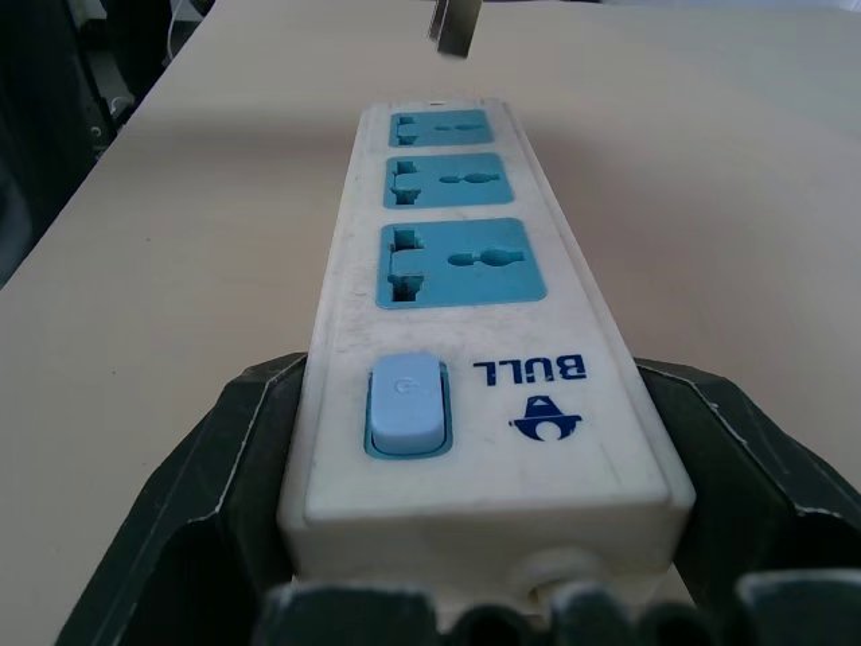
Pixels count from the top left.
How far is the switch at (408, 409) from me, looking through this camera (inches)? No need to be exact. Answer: 3 inches
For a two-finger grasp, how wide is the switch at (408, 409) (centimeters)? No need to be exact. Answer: 1 centimeter
